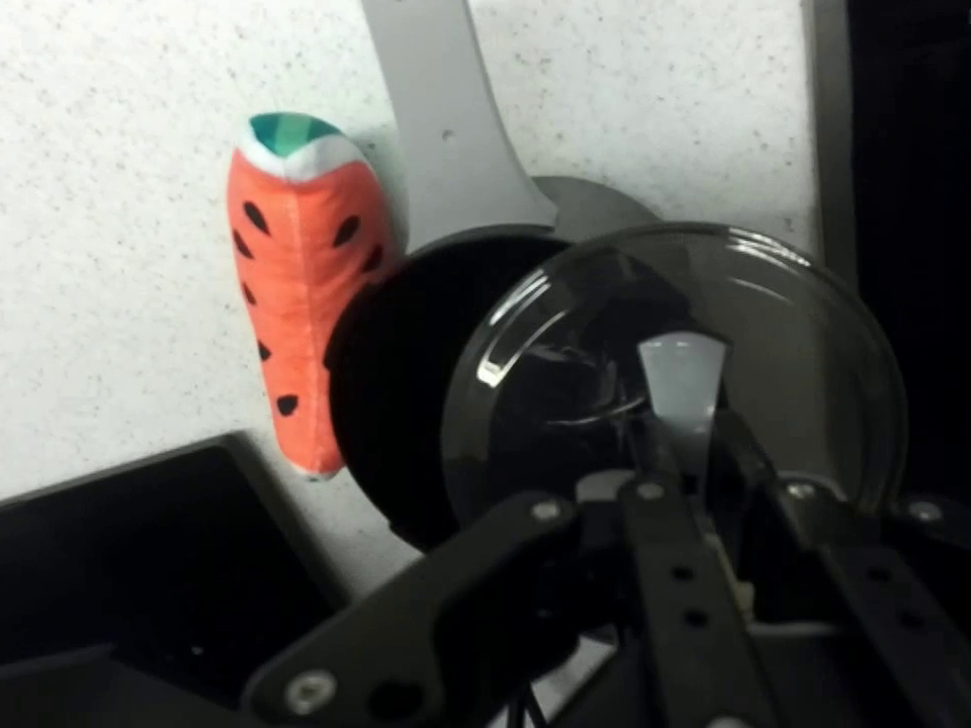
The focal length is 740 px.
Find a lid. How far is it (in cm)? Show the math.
Position in the image: (681, 316)
Opposite edges: (453, 376), (894, 362)
Span in the image = sqrt((894 - 453)^2 + (376 - 362)^2) = 441 px
Real span ≈ 9.8 cm
Distance = focal length * real span / span in the image = 740 * 9.8 / 441 = 16.4 cm
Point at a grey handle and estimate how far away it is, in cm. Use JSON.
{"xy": [473, 190], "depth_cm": 18.5}
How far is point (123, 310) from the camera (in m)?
0.292
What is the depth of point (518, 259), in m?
0.191
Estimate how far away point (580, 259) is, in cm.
16.0
